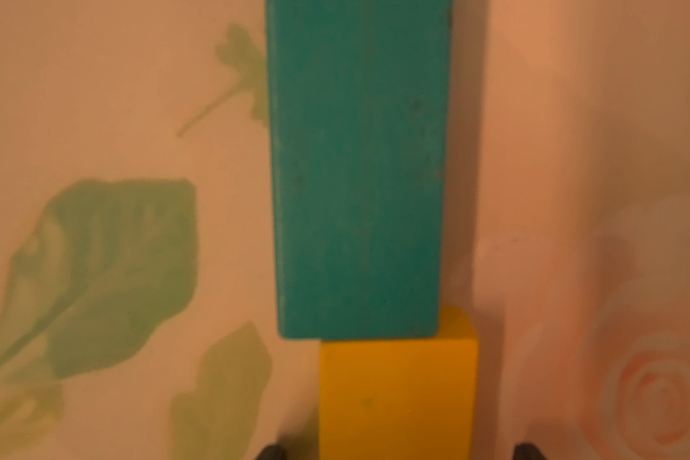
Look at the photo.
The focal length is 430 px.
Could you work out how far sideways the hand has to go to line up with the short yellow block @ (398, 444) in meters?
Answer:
left 0.001 meters
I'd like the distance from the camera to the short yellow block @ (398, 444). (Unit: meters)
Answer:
around 0.082 meters
